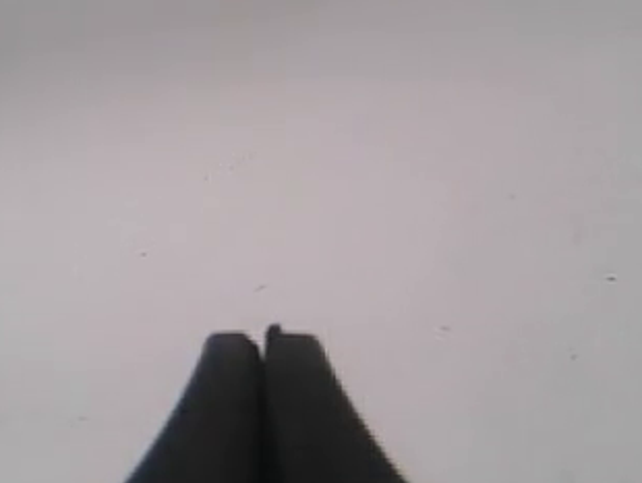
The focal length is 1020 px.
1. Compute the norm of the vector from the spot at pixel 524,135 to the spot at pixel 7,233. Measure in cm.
24.3 cm
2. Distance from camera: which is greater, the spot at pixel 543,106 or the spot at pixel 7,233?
the spot at pixel 543,106
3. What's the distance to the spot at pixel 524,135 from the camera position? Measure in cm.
48.9 cm
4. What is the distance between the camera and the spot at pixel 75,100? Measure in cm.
51.9 cm
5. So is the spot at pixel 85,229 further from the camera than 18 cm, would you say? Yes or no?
yes
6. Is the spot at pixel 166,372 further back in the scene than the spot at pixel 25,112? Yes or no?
no
